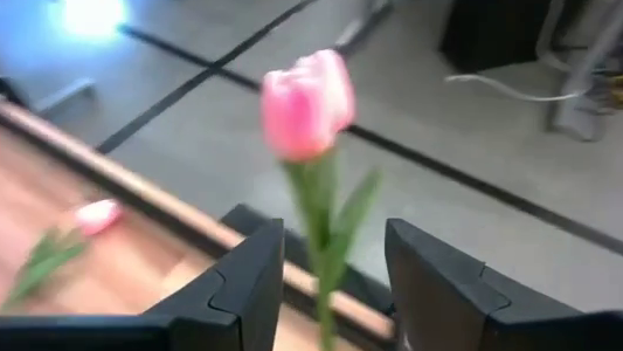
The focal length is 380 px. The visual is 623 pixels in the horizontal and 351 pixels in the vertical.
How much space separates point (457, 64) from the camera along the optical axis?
2.185 metres

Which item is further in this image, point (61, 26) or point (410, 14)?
point (410, 14)

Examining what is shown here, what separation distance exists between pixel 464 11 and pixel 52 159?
208.3 centimetres

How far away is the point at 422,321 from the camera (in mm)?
83

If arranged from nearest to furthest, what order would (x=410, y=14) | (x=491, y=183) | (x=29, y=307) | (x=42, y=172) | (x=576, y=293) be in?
(x=29, y=307) < (x=42, y=172) < (x=576, y=293) < (x=491, y=183) < (x=410, y=14)

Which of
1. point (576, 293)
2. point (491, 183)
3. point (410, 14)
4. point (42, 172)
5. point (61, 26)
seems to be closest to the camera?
point (42, 172)

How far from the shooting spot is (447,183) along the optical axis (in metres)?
1.682

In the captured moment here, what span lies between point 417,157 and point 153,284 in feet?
4.951

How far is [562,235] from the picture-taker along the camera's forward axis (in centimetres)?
154.4

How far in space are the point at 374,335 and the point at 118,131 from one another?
1662mm

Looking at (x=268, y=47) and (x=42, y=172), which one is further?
(x=268, y=47)

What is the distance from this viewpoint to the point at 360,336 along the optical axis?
0.399 metres

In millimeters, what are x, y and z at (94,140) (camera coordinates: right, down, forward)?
(-968, -154, 1673)

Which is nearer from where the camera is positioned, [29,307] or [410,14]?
[29,307]

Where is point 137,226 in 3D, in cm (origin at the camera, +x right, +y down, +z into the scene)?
(-22.1, 6.5, 48.0)

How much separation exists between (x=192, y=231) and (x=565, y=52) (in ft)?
8.582

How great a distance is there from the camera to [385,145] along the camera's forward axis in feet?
5.915

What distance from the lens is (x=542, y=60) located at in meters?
2.297

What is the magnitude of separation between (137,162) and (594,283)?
6.124ft

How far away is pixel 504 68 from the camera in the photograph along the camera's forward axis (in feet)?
7.315

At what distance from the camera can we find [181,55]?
2088 mm

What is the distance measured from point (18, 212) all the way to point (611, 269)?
184.8cm

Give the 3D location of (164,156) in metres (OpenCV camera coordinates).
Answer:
(-0.636, -0.084, 1.634)
